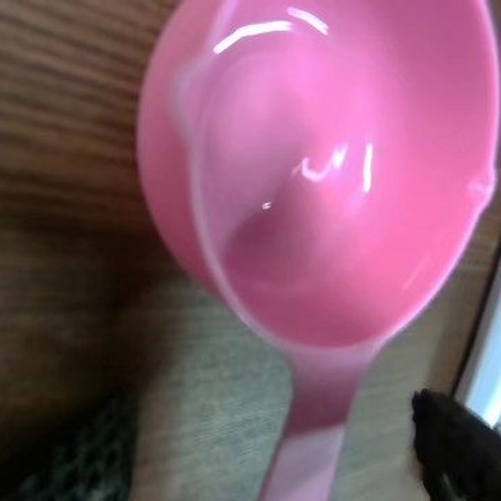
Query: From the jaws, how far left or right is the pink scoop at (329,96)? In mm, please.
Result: right: 10 mm
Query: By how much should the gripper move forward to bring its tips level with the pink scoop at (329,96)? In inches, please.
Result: 1.3 in
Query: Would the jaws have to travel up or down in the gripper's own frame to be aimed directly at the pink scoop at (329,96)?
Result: up
